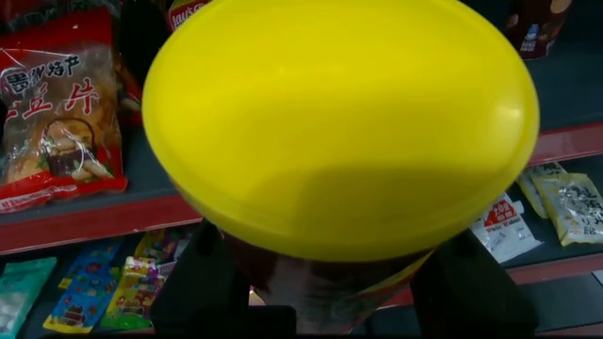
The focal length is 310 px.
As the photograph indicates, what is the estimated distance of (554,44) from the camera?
0.465m

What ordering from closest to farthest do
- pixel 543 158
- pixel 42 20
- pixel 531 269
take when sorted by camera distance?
pixel 543 158 → pixel 42 20 → pixel 531 269

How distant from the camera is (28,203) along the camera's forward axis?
376 millimetres

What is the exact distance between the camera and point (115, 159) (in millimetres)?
382

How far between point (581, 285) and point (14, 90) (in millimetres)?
1334

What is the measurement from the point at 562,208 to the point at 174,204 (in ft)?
2.706

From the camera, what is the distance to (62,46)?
408 millimetres

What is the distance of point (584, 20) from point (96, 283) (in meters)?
1.100

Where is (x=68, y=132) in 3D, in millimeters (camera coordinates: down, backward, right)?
(-51, -368, -283)

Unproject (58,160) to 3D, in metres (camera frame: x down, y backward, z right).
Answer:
(-0.017, -0.365, -0.293)

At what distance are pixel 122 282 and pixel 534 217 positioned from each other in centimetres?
97.8

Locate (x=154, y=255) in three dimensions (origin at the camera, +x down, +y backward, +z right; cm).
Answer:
(20.1, -75.3, -36.3)

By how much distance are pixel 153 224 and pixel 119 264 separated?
20.26 inches

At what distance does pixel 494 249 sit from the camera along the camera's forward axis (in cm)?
65.9

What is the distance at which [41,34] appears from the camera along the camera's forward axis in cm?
42.0

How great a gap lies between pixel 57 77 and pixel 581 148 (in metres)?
0.638

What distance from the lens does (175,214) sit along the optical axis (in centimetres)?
35.2

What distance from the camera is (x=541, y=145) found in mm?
335

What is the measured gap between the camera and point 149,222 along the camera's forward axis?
14.09 inches

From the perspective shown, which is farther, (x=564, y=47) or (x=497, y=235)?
(x=497, y=235)

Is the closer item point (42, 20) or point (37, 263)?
point (42, 20)

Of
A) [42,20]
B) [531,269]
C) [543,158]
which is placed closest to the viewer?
[543,158]

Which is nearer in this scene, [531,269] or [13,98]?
[13,98]
